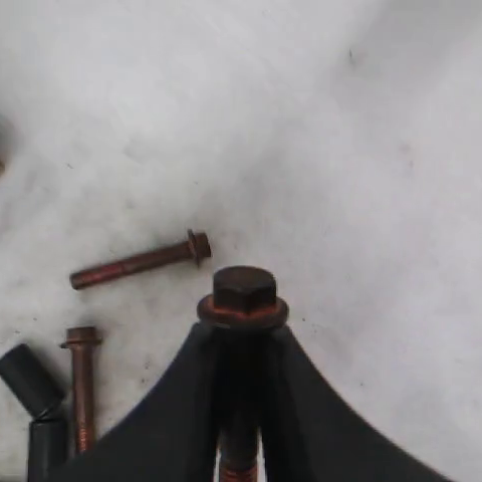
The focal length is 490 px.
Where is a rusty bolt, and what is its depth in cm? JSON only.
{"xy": [242, 293], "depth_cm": 10.1}
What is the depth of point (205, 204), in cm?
28.4
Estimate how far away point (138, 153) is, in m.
0.286
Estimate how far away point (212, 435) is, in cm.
9.2
